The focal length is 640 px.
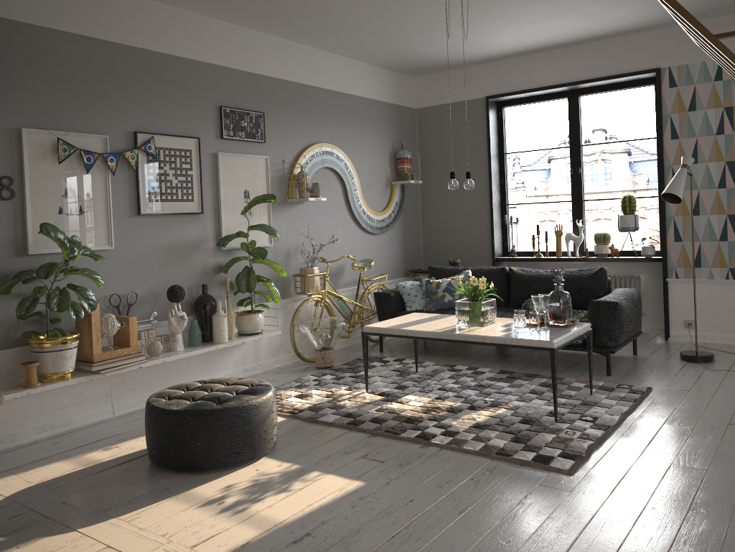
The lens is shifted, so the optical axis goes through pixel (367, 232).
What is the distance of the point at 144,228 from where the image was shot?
184 inches

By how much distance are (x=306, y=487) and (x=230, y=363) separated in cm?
237

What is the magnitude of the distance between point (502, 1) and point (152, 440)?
410 cm

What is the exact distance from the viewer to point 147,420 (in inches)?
135

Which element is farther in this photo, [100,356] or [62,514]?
[100,356]

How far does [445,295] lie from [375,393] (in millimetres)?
1632

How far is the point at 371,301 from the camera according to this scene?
22.7 ft

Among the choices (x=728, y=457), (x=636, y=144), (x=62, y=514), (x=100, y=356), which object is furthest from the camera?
(x=636, y=144)

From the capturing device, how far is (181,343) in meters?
4.67

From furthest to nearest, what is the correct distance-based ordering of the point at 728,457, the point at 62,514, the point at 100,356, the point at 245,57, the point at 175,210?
1. the point at 245,57
2. the point at 175,210
3. the point at 100,356
4. the point at 728,457
5. the point at 62,514

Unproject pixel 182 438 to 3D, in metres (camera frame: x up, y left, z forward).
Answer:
(-1.06, 0.96, 3.29)

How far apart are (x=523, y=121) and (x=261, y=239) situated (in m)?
36.0

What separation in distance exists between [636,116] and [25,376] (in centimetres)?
3664

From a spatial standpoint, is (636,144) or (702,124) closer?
(702,124)

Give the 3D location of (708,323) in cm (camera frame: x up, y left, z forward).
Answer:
(-86, -320, 596)

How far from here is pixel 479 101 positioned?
23.8 feet

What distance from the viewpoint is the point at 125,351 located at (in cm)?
422

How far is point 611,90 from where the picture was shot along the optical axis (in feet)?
21.6

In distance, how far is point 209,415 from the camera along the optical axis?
3.30 metres

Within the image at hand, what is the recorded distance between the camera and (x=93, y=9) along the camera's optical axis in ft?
14.4

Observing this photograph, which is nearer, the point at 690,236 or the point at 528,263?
the point at 690,236

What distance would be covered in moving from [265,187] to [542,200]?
35.1 meters

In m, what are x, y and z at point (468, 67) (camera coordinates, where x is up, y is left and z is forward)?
(1.90, -1.16, 7.32)
